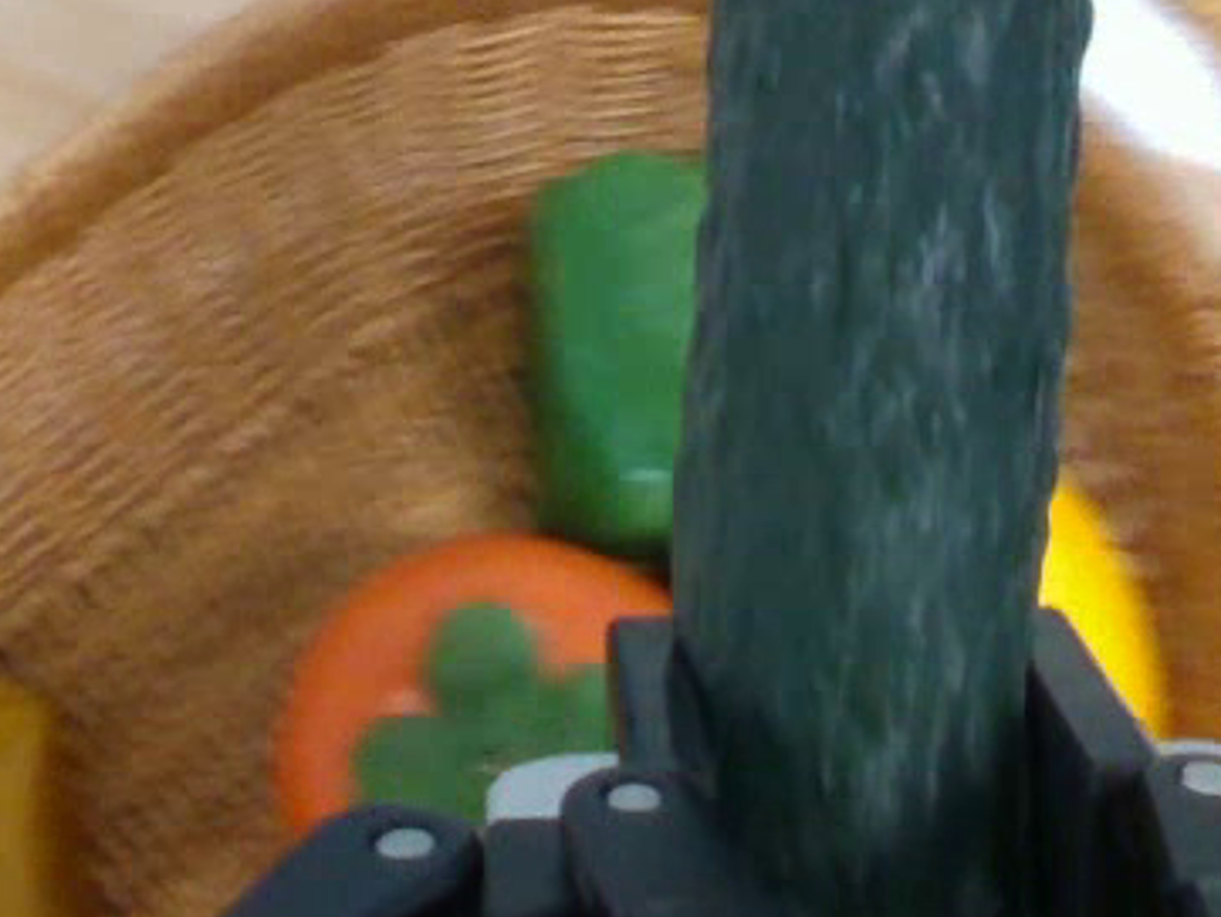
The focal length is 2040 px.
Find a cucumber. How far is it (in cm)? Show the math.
Pixel: (867, 465)
Edge pixels: (694, 351), (1059, 366)
Size in the image = sqrt((1059 - 694)^2 + (366 - 351)^2) = 365 px
True size ≈ 3.0 cm
Depth = focal length * true size / size in the image = 2040 * 3.0 / 365 = 16.8 cm
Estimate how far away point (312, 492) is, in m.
0.448
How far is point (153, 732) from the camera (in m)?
0.436
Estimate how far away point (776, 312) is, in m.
0.168
